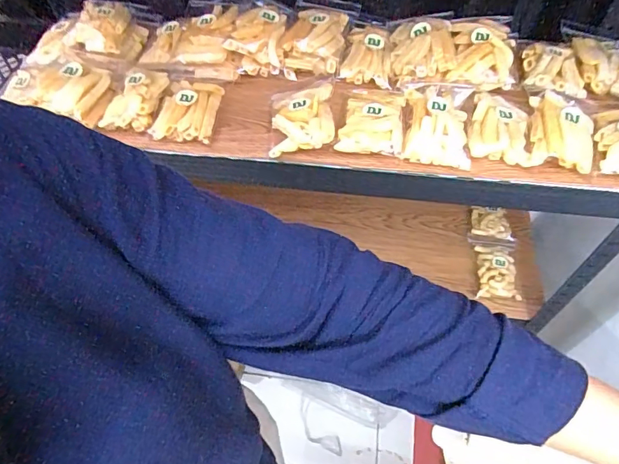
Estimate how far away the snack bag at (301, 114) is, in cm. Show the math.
Edges: (316, 81), (316, 149)
Physical size ≈ 9.2 cm
Apparent size = 149 - 81 = 68 px
Focal length ≈ 450 px
Distance = focal length × physical size / apparent size = 450 × 9.2 / 68 = 60.9 cm
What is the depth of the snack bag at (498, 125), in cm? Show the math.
Edges: (496, 94), (496, 160)
Physical size ≈ 8.5 cm
Apparent size = 160 - 94 = 66 px
Distance = focal length × physical size / apparent size = 450 × 8.5 / 66 = 58.0 cm
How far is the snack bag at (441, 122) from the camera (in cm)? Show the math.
Edges: (436, 84), (436, 165)
Physical size ≈ 10.5 cm
Apparent size = 165 - 84 = 81 px
Distance = focal length × physical size / apparent size = 450 × 10.5 / 81 = 58.3 cm
